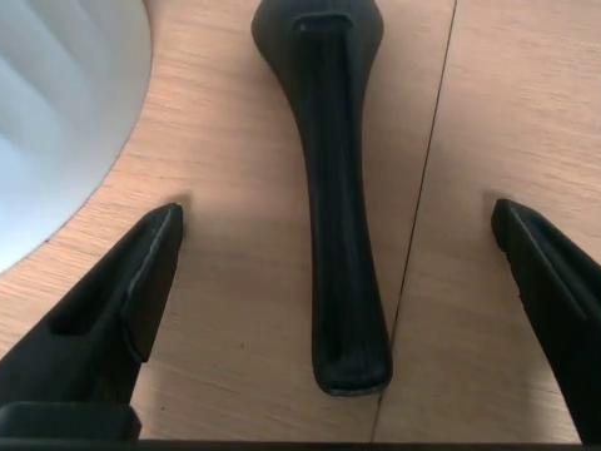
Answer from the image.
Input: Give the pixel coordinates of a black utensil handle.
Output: column 339, row 188
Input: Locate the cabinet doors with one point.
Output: No cabinet doors in view.
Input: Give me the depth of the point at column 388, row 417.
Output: ~12.0 centimeters.
